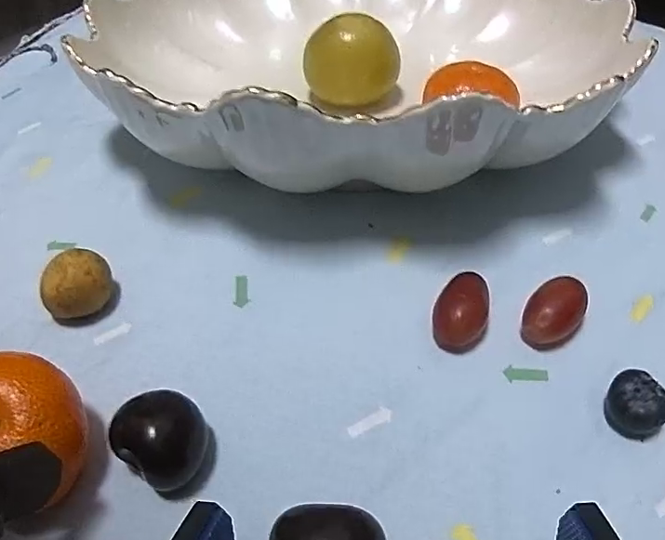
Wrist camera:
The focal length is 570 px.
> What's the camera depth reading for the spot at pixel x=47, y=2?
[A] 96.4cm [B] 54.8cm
B
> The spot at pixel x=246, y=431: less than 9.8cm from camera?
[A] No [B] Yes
A
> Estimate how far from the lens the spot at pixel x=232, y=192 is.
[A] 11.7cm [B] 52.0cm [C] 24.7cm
C
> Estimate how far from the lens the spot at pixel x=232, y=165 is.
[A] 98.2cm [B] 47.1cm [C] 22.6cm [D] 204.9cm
C
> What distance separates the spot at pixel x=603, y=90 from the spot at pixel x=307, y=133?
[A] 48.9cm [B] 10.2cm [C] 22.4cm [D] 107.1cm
B
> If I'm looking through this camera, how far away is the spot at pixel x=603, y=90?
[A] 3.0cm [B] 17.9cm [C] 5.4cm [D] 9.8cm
B
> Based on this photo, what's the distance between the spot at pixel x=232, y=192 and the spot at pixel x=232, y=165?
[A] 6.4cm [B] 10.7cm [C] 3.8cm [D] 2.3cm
D
